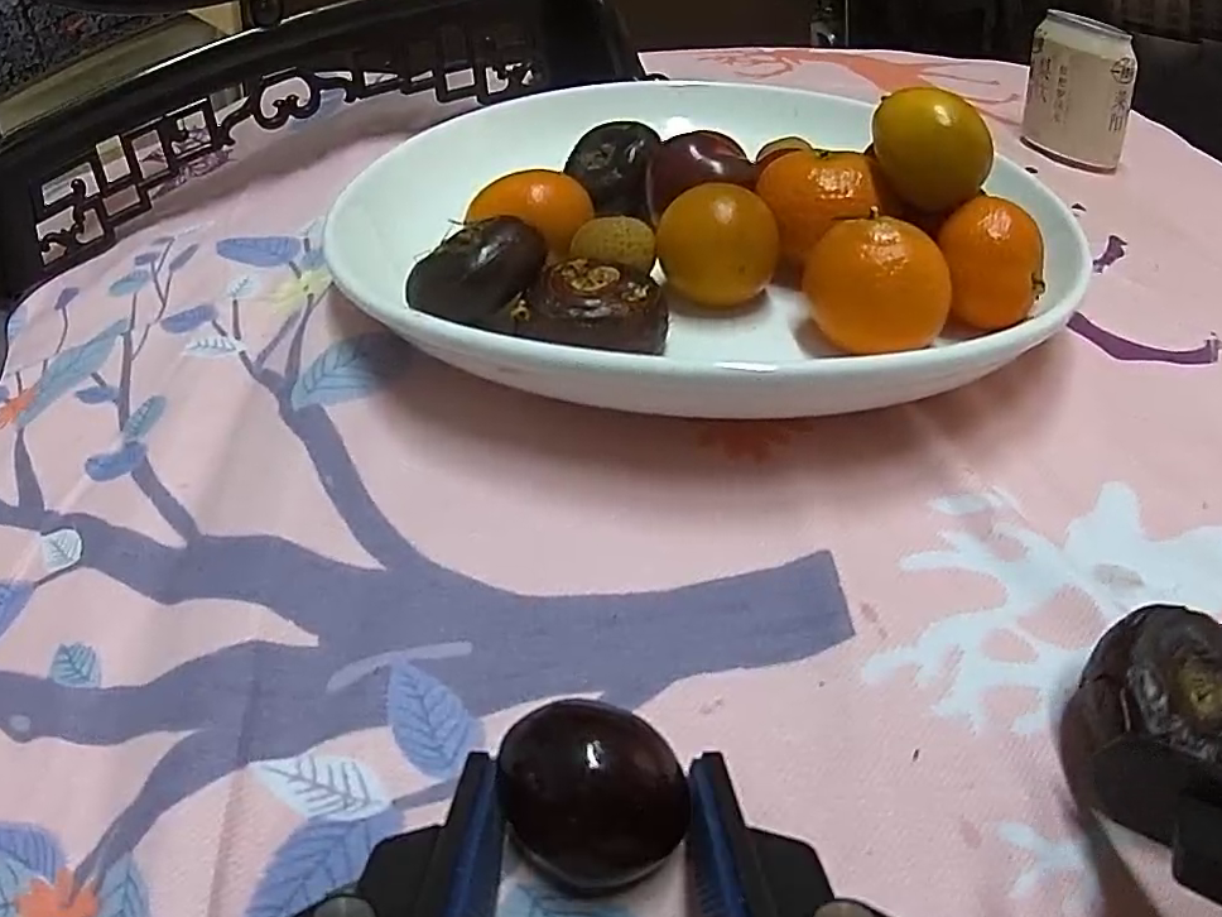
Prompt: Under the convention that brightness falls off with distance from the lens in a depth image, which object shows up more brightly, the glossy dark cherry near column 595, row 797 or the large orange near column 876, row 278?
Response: the glossy dark cherry

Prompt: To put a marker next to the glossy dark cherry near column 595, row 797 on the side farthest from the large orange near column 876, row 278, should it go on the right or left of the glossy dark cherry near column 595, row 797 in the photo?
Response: left

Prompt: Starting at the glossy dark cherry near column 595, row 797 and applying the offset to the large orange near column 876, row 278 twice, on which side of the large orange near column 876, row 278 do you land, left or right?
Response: right

